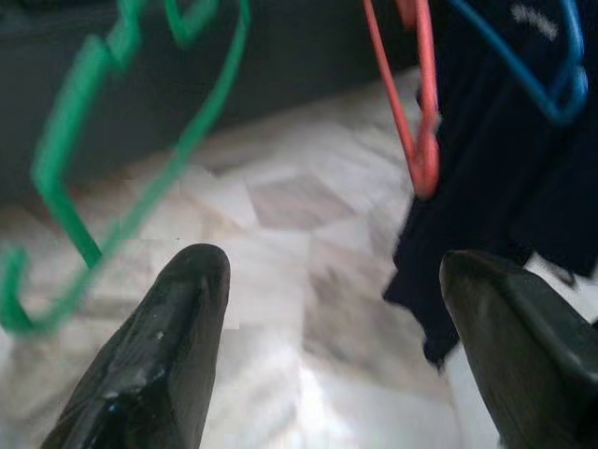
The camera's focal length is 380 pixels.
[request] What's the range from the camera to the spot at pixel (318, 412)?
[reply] Roughly 27.8 inches
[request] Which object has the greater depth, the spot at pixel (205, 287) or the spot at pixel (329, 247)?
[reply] The spot at pixel (329, 247)
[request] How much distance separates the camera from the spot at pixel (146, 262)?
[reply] Roughly 36.7 inches
